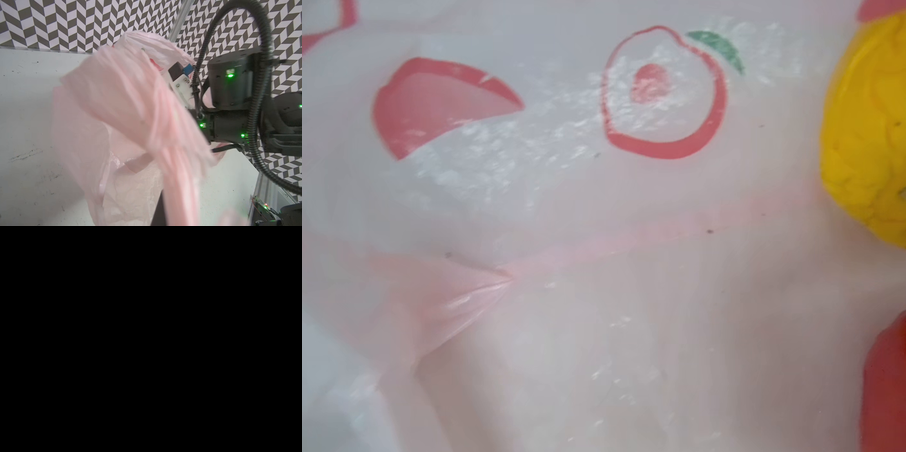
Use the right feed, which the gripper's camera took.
The depth of the surface at column 429, row 329 is 188 millimetres.
The distance separating the surface at column 497, row 137 and the surface at column 715, row 386 is roughly 135 millimetres.
Measured point to point, the surface at column 547, row 49 and the surface at column 429, row 329 are 126 millimetres apart.
